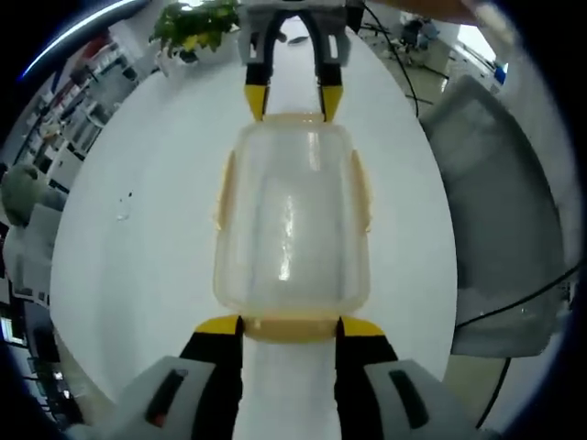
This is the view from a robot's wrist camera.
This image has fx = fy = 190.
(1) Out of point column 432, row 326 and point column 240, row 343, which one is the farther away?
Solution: Point column 432, row 326
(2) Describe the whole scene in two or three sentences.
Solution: A gripper with dark fingers and yellow tips is over a white table, with a translucent plastic container in front of it. A leafy green plant sits near the table's far edge, and a grey chair is on the right. The background looks like a cluttered office or lab, with shelves and equipment.
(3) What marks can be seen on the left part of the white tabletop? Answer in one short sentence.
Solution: There are a few small dark specks on it.
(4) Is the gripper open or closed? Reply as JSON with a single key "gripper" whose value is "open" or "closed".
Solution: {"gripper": "open"}
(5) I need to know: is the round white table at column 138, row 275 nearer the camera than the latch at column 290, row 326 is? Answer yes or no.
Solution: No
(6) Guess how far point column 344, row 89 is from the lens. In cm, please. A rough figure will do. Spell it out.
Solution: Thirty-three centimetres
